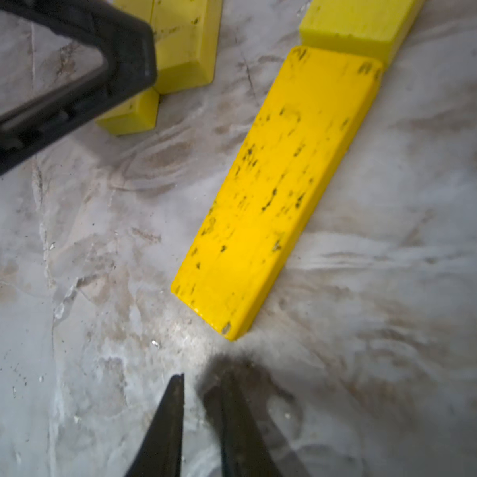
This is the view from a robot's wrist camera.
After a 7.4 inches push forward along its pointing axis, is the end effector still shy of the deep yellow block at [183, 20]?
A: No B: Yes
A
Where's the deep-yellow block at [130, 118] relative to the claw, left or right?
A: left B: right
A
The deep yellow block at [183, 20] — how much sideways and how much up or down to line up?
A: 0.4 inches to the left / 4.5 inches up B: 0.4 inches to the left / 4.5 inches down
A
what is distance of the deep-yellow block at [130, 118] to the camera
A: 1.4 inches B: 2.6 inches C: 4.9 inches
C
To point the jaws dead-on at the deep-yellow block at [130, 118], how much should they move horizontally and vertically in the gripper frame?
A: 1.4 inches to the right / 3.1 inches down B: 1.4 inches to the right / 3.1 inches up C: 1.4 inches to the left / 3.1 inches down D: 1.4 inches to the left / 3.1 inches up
D
